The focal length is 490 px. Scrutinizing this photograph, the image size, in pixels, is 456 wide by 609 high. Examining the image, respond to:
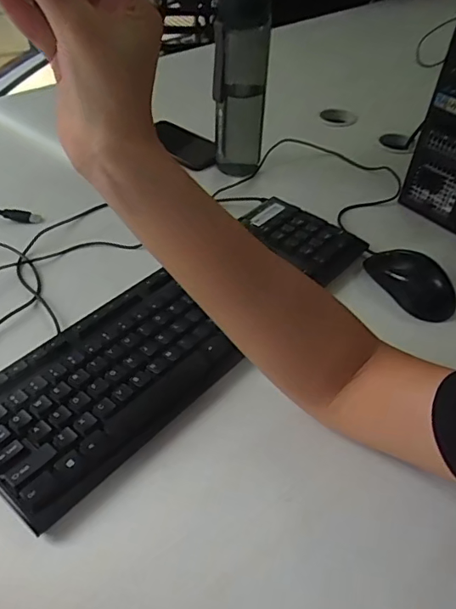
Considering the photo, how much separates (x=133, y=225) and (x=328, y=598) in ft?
0.890

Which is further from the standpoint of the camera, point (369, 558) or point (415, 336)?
point (415, 336)

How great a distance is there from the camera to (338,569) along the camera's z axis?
0.321 meters

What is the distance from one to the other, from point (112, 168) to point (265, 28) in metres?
0.418

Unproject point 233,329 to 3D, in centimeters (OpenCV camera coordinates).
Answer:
(0.3, 1.8, 34.0)

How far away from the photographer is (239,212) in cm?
63.9

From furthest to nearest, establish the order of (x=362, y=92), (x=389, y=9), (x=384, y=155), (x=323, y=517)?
(x=389, y=9)
(x=362, y=92)
(x=384, y=155)
(x=323, y=517)

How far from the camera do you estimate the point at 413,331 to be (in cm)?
49.4

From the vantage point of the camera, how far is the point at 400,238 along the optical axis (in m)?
0.597

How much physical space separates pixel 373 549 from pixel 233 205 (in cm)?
43.6

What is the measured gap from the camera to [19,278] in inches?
20.59

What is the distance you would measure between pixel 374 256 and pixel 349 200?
0.477ft

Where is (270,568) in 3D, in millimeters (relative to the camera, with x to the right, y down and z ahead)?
(29, 182, 321)

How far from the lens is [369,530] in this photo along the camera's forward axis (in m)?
0.338

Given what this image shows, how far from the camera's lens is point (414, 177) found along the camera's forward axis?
0.632 m

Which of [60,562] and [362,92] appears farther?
[362,92]

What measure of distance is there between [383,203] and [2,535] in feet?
1.891

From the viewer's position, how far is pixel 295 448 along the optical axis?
382mm

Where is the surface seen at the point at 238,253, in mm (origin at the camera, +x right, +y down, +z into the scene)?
(6, -31, 312)

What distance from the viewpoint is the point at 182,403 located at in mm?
395

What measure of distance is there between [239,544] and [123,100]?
0.943 feet

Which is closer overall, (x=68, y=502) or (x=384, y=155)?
(x=68, y=502)

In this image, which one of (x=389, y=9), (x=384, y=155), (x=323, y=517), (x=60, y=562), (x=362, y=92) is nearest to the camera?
(x=60, y=562)
